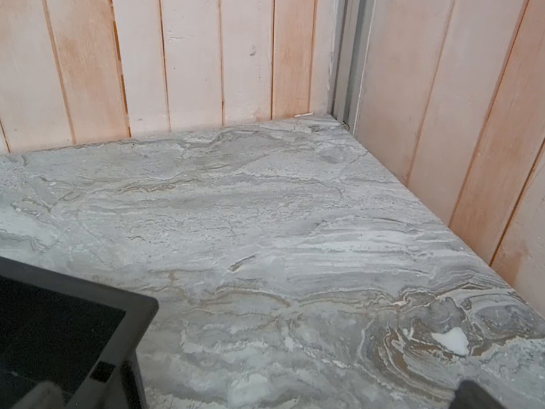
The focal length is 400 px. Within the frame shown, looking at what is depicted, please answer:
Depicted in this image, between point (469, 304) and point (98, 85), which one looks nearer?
point (469, 304)

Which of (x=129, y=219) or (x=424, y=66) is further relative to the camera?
(x=424, y=66)

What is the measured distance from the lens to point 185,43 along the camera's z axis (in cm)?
44.3

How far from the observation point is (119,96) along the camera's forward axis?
0.45 m

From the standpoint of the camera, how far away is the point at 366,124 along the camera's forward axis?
51.3 cm

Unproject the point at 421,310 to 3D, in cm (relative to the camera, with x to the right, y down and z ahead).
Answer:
(10.3, 6.8, 28.7)

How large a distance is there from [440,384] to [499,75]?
0.752 ft

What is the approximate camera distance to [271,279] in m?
0.31

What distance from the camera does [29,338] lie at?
0.700 ft

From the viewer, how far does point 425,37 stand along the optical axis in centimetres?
39.3

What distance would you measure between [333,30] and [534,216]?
0.963ft

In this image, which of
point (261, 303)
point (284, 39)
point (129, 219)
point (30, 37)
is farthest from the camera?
point (284, 39)

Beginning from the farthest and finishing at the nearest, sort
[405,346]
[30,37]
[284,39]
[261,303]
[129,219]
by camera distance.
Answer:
[284,39], [30,37], [129,219], [261,303], [405,346]

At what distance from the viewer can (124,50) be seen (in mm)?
430

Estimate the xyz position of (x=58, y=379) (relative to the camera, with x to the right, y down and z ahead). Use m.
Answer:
(-0.118, 0.090, 0.225)

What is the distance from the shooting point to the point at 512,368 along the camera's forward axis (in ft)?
0.83

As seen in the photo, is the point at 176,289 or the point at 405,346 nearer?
the point at 405,346

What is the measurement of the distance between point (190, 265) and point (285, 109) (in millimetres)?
266

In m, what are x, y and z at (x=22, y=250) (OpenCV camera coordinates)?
(-0.204, 0.034, 0.325)

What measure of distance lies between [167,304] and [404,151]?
0.31 m

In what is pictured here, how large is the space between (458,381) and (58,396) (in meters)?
0.23

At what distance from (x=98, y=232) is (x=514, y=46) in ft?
1.20

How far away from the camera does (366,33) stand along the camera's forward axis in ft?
1.55
